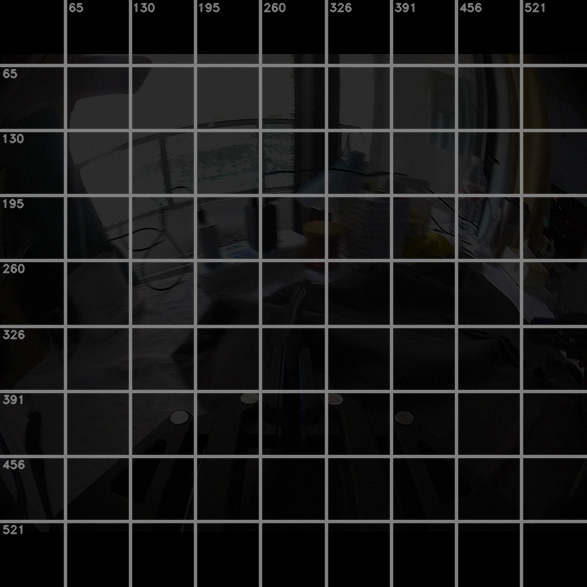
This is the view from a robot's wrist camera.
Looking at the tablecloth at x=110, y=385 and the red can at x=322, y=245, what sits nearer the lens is the tablecloth.
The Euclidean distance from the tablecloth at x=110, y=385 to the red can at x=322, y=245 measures 31.9 cm.
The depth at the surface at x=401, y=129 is 156.1 cm.
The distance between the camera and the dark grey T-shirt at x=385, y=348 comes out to 18.2 cm.
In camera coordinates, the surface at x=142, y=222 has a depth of 141.9 cm.
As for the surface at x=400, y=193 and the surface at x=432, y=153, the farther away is the surface at x=432, y=153.
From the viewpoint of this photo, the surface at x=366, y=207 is 26.8 cm away.
